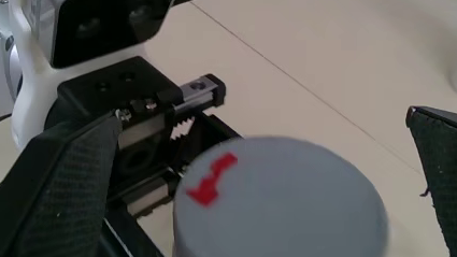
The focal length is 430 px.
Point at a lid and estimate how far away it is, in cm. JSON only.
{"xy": [281, 220], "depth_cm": 9.0}
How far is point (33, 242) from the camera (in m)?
0.061
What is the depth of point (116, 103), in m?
0.150
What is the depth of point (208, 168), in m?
0.105
